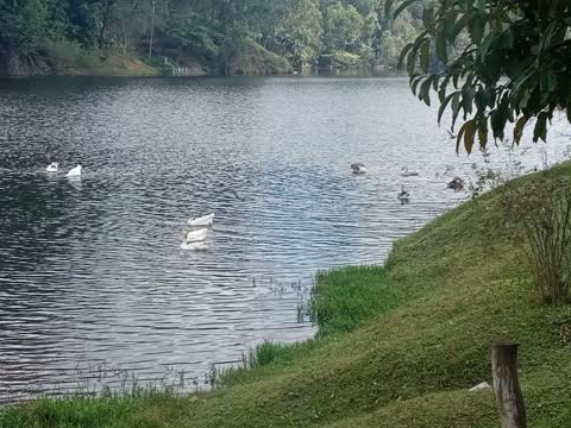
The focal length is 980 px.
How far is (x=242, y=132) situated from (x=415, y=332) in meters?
48.3

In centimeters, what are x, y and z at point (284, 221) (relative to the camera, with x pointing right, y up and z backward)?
(-2, -23, -2888)

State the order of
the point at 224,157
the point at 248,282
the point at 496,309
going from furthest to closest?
the point at 224,157, the point at 248,282, the point at 496,309

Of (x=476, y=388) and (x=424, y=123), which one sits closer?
(x=476, y=388)

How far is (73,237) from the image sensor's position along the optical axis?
87.6 feet

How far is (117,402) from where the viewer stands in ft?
39.2

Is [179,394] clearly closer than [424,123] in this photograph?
Yes

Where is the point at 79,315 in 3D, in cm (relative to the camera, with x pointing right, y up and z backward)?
(-390, -192, -1857)

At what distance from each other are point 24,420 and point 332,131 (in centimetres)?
5066

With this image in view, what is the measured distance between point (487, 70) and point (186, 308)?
48.8 feet

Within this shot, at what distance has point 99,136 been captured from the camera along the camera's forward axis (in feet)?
179

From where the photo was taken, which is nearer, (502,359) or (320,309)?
(502,359)

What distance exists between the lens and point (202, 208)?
31550 mm

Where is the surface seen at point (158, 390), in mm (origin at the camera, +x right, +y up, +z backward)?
(-1724, -2404, -13336)

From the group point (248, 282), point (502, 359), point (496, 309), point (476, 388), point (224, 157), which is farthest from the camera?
point (224, 157)

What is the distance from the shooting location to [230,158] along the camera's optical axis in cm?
4568

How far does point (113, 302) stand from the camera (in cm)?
1958

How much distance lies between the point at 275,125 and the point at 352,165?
2439 centimetres

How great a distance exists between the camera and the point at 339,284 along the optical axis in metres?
19.2

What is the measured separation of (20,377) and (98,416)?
3992mm

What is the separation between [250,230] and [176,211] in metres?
4.13

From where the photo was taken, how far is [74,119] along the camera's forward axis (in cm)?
6221

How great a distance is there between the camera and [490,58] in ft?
15.1
